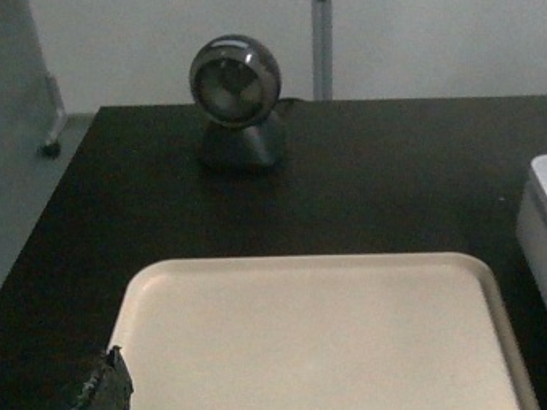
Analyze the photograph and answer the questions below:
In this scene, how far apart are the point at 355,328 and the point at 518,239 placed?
16.7cm

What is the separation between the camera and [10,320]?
0.533 m

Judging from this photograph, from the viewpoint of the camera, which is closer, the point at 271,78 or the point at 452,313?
the point at 452,313

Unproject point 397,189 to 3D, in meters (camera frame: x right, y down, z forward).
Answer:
(0.124, -0.015, 0.642)

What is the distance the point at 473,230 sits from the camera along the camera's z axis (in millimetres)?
577

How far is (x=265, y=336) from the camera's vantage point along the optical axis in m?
0.496

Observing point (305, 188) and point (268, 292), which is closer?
point (268, 292)

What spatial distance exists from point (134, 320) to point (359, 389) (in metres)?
0.187

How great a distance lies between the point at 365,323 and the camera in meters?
0.497

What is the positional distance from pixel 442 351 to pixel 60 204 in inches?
15.81

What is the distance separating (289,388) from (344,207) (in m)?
0.220

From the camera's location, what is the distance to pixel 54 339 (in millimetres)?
513

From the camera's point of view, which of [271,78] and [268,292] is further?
[271,78]

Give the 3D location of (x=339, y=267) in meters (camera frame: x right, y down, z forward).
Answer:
(0.057, 0.053, 0.551)

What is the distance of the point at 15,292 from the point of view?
0.560m

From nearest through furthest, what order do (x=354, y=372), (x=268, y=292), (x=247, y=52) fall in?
1. (x=354, y=372)
2. (x=268, y=292)
3. (x=247, y=52)

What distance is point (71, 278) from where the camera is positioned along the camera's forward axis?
1.873 ft

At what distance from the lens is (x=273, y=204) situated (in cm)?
63.7

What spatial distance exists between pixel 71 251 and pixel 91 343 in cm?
12.0

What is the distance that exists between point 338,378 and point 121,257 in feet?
0.773

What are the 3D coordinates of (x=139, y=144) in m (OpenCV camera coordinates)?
(-0.148, -0.067, 0.746)

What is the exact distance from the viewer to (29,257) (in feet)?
1.958

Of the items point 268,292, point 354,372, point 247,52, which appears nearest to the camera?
point 354,372
